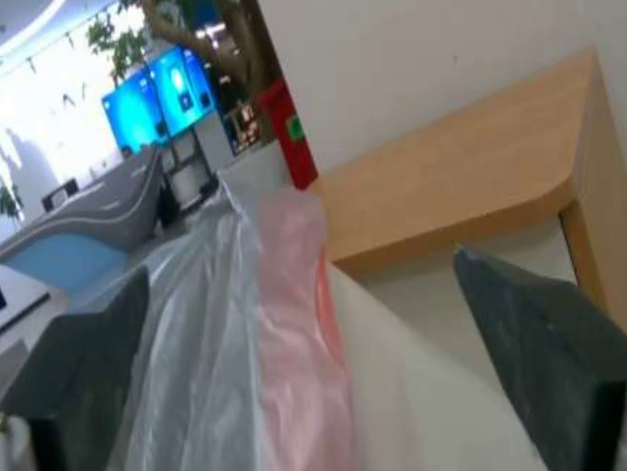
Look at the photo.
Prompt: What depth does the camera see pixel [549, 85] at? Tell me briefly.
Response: It's 54.6 cm away.

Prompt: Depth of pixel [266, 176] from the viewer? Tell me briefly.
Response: I'd estimate 113.6 cm.

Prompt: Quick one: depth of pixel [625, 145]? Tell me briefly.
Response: Somewhere near 63.7 cm.

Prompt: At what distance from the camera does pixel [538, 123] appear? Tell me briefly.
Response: Roughly 45.7 cm from the viewpoint.

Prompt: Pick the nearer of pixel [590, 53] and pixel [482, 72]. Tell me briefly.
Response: Pretty sure it's pixel [590, 53].

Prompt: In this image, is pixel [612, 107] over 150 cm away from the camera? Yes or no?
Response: no

